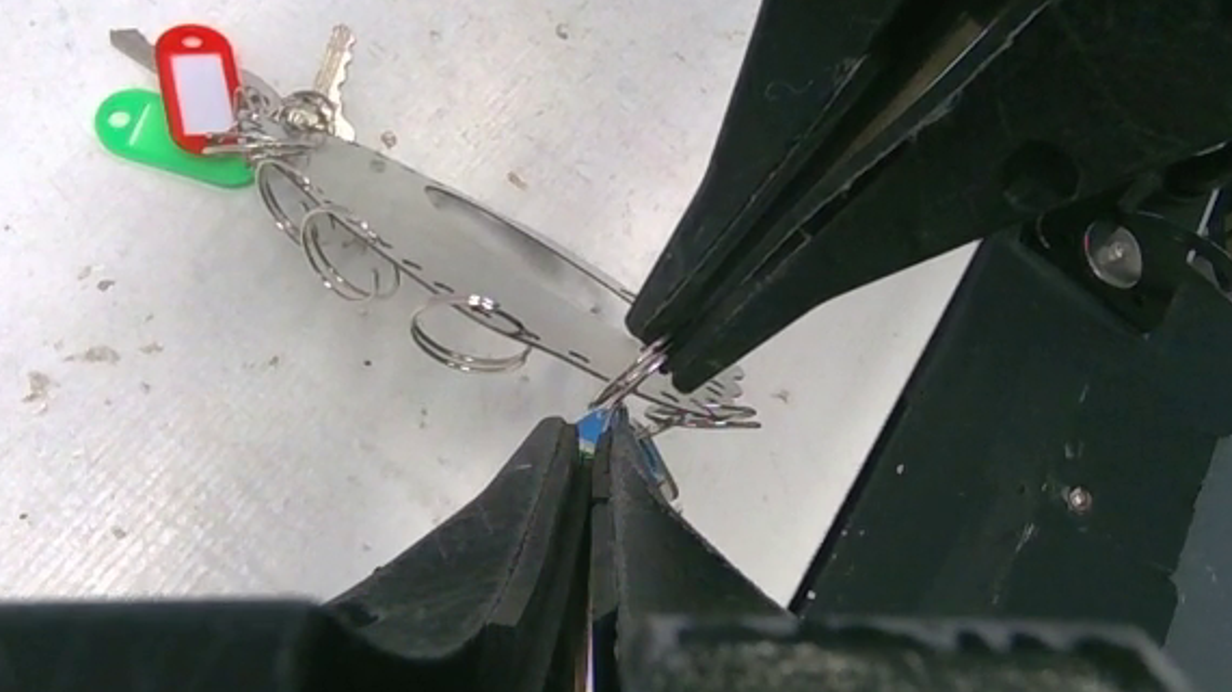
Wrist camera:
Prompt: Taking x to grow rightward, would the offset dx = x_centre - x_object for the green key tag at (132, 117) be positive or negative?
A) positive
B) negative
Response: A

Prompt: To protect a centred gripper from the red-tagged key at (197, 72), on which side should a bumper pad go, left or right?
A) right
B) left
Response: B

